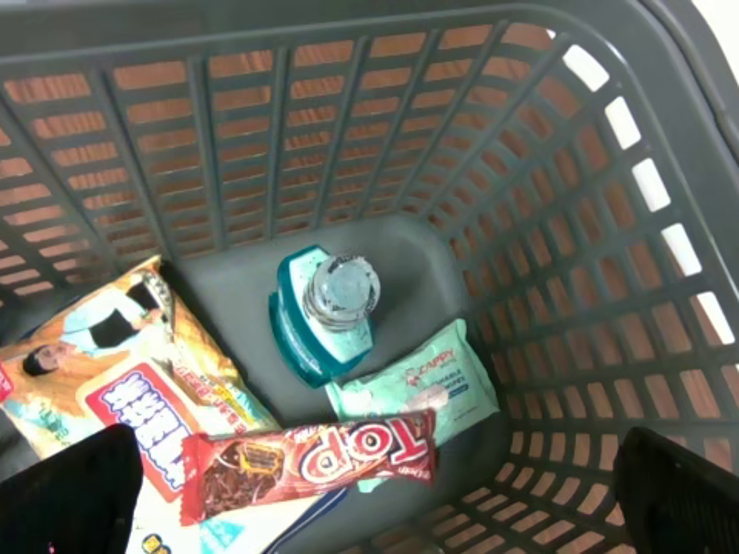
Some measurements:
Aligning with the red plastic snack packet at pixel [290, 463]. Lateral correction? Vertical correction (centimetres)? Use signs: + is right and down.
Answer: [-5.4, 17.8]
wrist view, how much up or down to line the jaws with the grey basket at pixel [516, 146] (centimetres)? Use signs: + is down.
Answer: -0.7
Please find the distance between the snack bag at pixel [438, 379] and the gripper's fingertips. In centimetres, please.
Answer: 29.2
